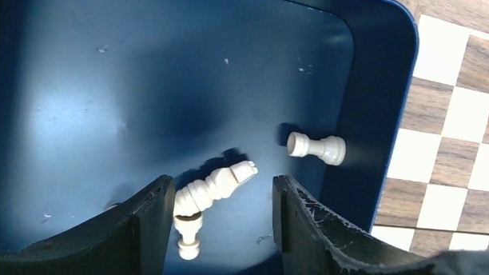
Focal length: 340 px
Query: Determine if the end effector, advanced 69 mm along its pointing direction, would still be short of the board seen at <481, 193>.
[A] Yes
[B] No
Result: B
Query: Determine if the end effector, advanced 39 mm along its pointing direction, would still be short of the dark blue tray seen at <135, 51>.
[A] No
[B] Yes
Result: B
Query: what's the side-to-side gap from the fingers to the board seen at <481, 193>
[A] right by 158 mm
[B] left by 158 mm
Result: A
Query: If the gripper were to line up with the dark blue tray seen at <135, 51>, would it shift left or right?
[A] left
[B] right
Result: A
